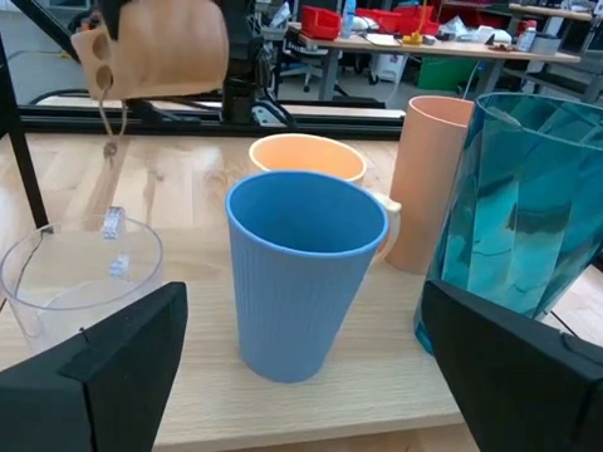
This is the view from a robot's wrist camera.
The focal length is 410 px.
Operator: From where this photo was taken, how far away is the spot at <92, 263>?
A) 24.8 cm
B) 11.6 cm
Robot: A) 24.8 cm
Operator: From where this photo was taken, how far away is the spot at <308, 355>?
A) 46.9 cm
B) 22.8 cm
C) 11.1 cm
Robot: B) 22.8 cm
Operator: From where this photo was taken, how far away is the spot at <214, 342>?
A) 17.8 cm
B) 25.8 cm
C) 37.3 cm
Robot: B) 25.8 cm
Operator: From where this photo was taken, how far away is the spot at <197, 183>?
A) 111.5 cm
B) 52.2 cm
C) 24.5 cm
Robot: B) 52.2 cm
Operator: From where this photo was taken, how far away is the spot at <260, 329>?
A) 49.4 cm
B) 21.8 cm
C) 32.8 cm
Robot: B) 21.8 cm
Operator: From where this photo was taken, how far away is the spot at <540, 249>?
A) 9.9 cm
B) 44.1 cm
C) 4.7 cm
D) 20.9 cm
Robot: D) 20.9 cm
Operator: Quick one: depth of the spot at <38, 291>?
A) 10.2 cm
B) 25.1 cm
C) 16.0 cm
D) 6.5 cm
Robot: B) 25.1 cm
Operator: Please estimate how far the spot at <308, 355> lies from the spot at <197, 183>.
A) 18.7 cm
B) 122.2 cm
C) 35.0 cm
D) 65.4 cm
Robot: C) 35.0 cm
